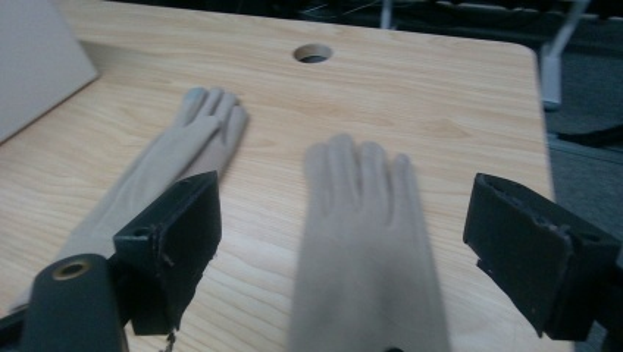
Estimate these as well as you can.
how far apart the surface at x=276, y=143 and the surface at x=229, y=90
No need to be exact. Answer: 0.11 meters
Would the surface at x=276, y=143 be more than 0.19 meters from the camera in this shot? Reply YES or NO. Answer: YES
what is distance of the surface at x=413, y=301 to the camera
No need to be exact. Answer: 0.18 meters
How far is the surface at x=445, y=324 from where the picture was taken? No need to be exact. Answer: 0.18 meters
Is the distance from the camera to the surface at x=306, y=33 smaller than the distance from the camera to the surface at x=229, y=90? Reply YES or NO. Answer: NO
